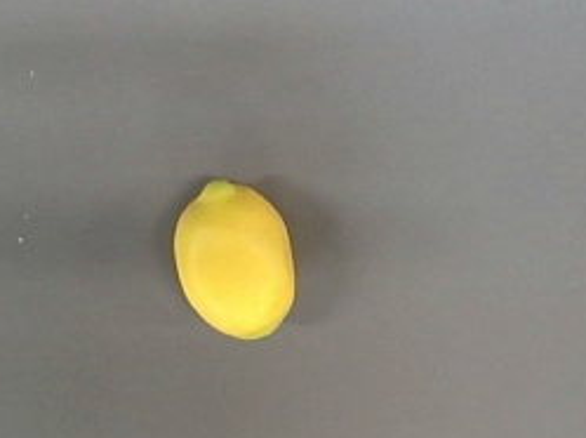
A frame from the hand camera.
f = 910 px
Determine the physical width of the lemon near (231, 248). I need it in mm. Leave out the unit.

63

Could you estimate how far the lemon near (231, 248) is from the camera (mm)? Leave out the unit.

481

